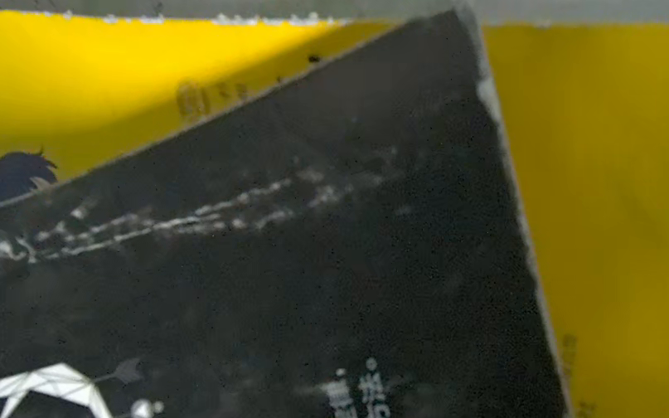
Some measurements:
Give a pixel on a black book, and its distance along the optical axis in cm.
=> column 224, row 331, 9.0 cm
